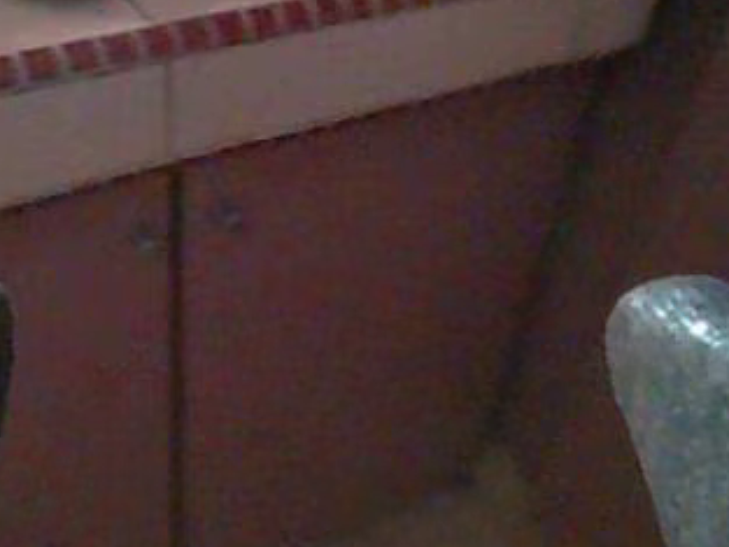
[request] Say how far the spot at pixel (119, 80) is from the spot at pixel (166, 94). Report lengths in inches. Number only.
[reply] 1.1
[request] Guess how far the spot at pixel (499, 378) is from the lens. Report lengths in inches. Number only.
[reply] 35.5
[request] How distant is the spot at pixel (499, 378) from the spot at pixel (33, 54)? Report lengths in inches. Number only.
[reply] 23.8
